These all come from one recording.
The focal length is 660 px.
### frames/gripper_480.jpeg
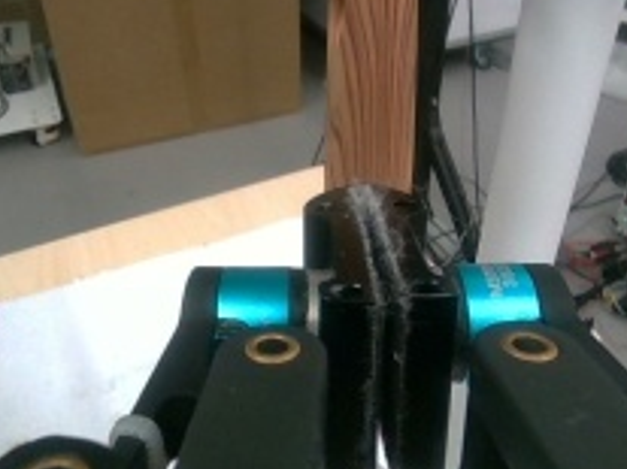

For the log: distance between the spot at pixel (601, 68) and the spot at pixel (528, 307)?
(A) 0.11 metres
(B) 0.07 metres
B
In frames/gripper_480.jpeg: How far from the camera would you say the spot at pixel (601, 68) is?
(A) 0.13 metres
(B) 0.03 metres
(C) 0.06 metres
A
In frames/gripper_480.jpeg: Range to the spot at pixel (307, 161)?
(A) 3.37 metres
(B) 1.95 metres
B
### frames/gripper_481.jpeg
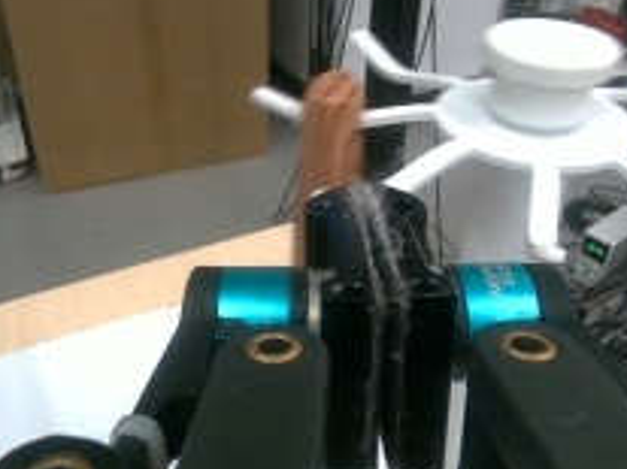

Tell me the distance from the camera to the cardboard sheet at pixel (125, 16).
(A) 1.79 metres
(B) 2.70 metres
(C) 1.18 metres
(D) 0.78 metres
A
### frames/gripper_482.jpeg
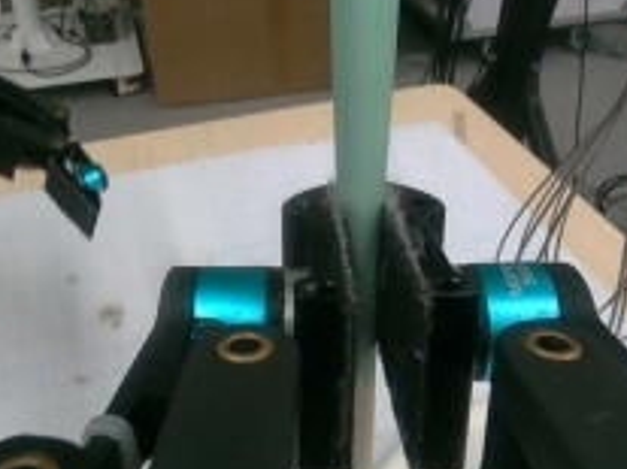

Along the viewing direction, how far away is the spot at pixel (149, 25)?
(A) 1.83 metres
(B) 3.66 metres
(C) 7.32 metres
A
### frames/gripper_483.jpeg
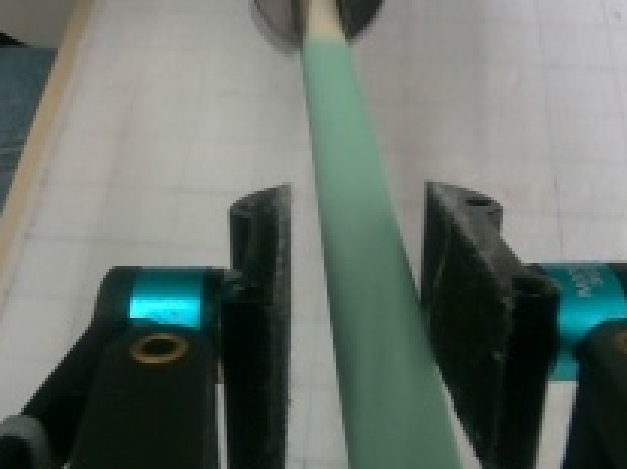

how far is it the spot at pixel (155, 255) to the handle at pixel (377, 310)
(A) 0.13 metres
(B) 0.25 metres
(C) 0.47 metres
A
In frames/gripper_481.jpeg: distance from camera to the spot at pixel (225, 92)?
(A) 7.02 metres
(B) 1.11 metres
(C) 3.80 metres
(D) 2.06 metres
D
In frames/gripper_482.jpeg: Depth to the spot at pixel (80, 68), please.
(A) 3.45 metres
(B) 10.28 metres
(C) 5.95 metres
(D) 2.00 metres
D
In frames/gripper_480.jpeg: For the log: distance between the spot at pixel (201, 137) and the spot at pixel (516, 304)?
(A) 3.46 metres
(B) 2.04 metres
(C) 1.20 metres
B
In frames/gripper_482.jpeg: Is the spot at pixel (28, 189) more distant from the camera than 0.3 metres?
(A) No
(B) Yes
B
